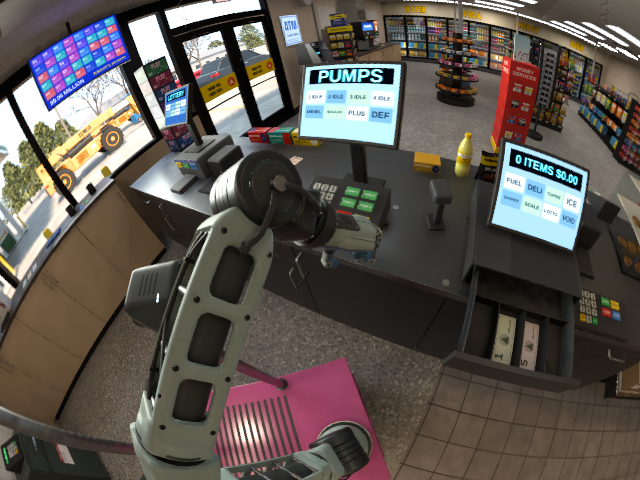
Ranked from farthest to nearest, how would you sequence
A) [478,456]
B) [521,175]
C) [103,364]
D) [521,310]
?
[103,364] > [478,456] > [521,175] > [521,310]

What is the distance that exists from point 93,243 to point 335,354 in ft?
7.408

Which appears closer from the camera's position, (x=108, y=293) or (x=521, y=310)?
(x=521, y=310)

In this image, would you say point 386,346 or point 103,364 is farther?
point 103,364

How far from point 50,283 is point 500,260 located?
2.947m

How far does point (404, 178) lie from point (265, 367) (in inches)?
55.82

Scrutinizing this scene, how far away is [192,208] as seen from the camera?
123.0cm

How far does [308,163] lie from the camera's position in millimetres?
1290

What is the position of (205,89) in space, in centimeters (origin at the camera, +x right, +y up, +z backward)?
(-152.4, 200.4, -255.8)

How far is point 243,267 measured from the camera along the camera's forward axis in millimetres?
211

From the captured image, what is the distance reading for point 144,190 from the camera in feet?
5.203

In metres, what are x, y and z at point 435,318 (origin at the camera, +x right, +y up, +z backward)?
(0.467, -0.318, -0.873)

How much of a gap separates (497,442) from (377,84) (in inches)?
76.01

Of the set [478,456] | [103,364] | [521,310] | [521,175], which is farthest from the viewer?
[103,364]

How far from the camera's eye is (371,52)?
15.227 feet

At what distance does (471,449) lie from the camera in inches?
32.92

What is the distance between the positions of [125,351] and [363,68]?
2.731 m

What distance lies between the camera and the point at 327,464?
0.359 metres

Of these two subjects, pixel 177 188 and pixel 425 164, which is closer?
pixel 425 164

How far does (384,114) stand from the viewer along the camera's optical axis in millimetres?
698

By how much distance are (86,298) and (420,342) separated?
9.082 feet

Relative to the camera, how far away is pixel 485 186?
0.797 metres

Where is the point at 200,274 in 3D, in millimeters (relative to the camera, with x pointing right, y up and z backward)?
(-94, -27, -174)
